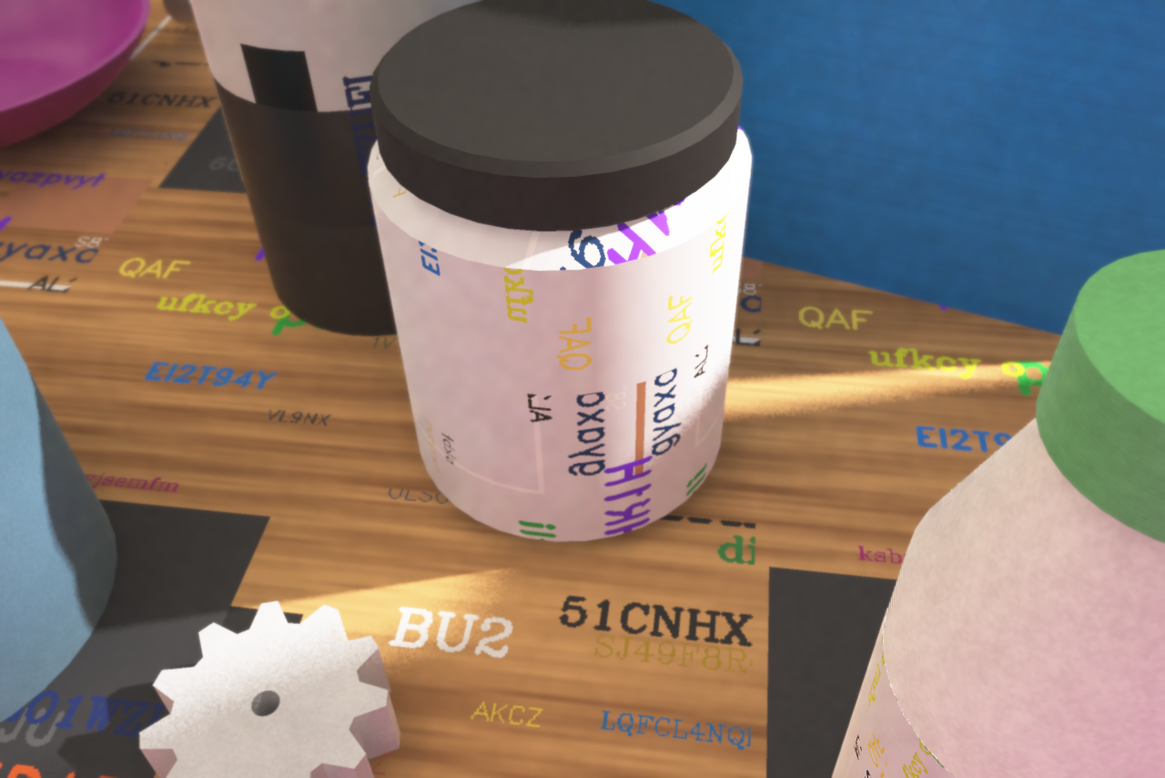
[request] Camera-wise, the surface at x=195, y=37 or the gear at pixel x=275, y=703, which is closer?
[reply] The gear at pixel x=275, y=703
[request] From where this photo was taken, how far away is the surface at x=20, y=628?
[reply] 0.219 metres
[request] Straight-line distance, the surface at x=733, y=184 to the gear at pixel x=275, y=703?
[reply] 0.141 metres
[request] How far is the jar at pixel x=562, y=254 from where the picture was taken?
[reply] 0.193 metres
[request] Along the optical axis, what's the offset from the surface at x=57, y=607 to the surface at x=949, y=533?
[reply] -0.105 metres
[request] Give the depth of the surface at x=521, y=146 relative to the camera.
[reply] 0.186 metres
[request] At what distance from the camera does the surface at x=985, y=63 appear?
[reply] 0.266 metres
